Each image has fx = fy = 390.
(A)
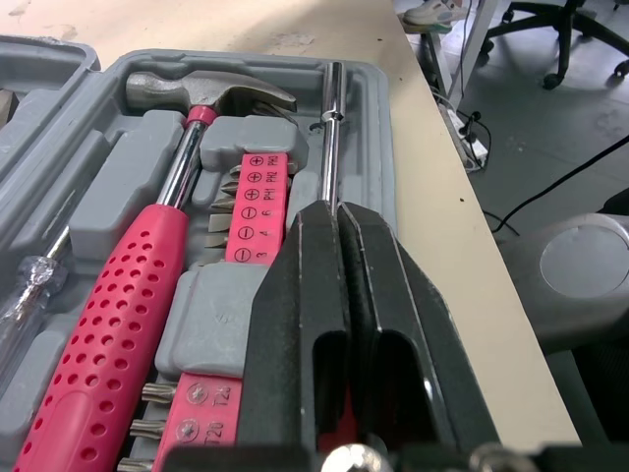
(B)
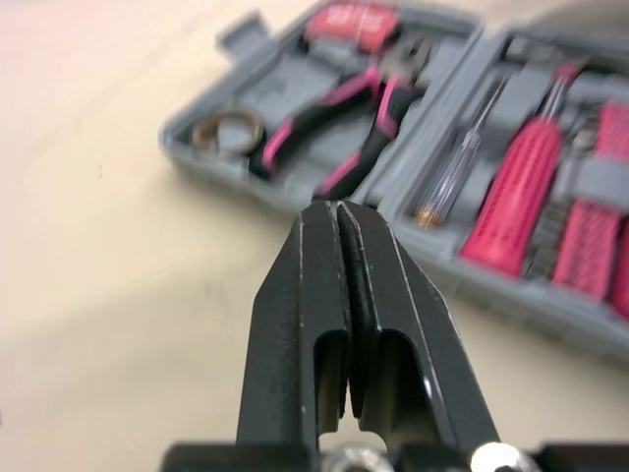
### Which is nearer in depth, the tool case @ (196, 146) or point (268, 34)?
The tool case @ (196, 146) is the nearer one.

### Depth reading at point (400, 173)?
Its depth is about 18.3 centimetres.

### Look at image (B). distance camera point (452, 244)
Maybe 15.9 centimetres.

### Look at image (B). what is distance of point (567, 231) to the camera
Depth: 15.3 centimetres.

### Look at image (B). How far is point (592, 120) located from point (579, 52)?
Roughly 6.3 centimetres.

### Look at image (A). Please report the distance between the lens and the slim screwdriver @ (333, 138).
Close to 13.9 centimetres.

